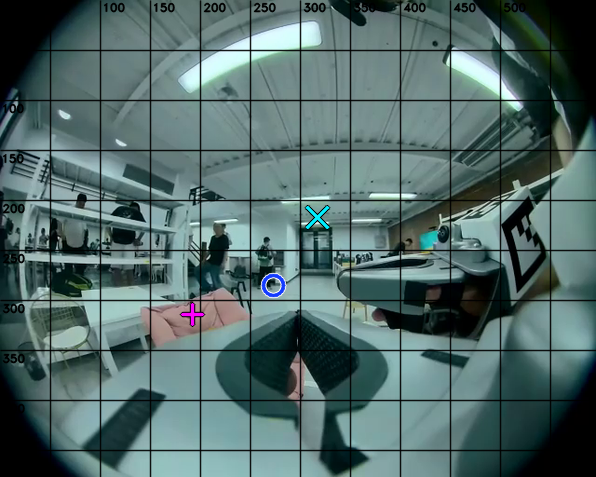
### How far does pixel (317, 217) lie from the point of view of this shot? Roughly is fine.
5.2 metres.

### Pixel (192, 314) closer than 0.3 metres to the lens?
No.

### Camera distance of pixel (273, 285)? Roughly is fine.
4.8 metres.

